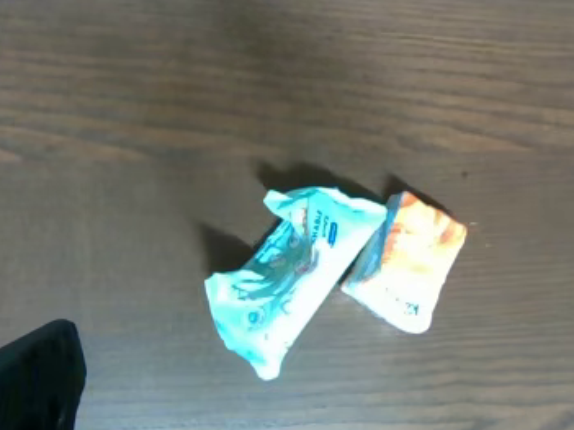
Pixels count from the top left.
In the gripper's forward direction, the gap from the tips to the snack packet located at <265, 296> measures 0.16 m.
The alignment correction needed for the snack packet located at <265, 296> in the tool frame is 0.04 m left and 0.12 m down.
